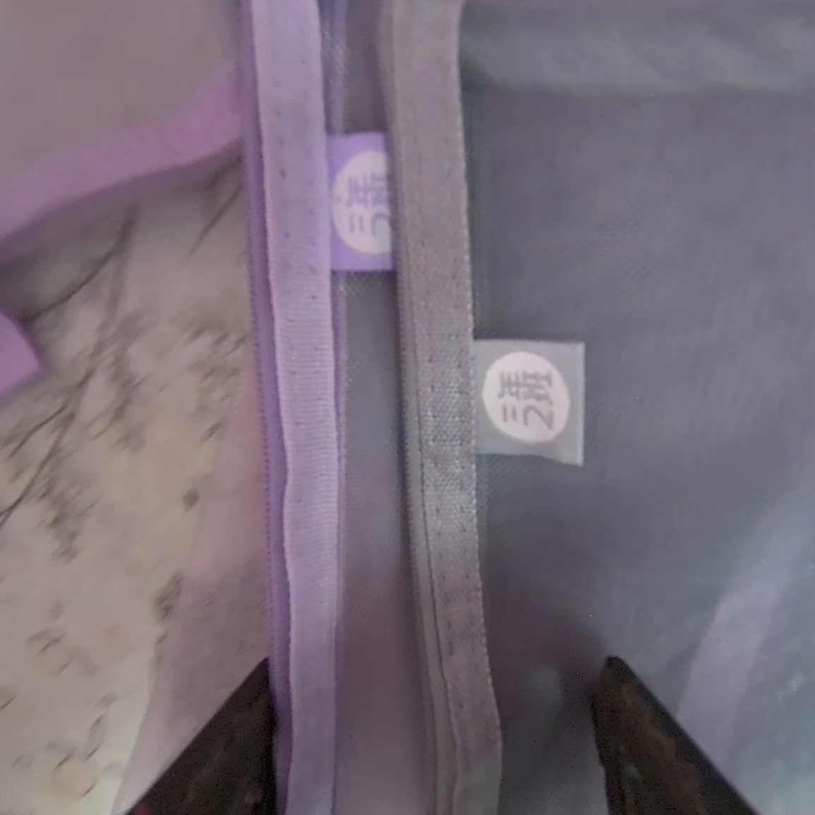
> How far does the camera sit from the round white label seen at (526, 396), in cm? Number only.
8.5
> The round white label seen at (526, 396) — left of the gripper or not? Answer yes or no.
no
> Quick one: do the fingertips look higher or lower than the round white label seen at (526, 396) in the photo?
lower
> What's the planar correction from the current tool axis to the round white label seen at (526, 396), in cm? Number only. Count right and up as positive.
[1.4, 5.1]
